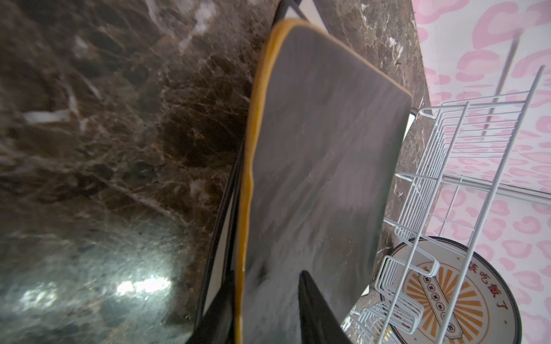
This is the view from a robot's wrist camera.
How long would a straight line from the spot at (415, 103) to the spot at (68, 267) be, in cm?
43.4 cm
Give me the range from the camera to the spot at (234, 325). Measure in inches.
3.1 in
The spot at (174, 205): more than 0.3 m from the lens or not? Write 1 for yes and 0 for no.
0
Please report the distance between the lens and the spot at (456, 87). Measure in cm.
36.6 cm
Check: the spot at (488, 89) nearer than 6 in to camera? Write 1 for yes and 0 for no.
0
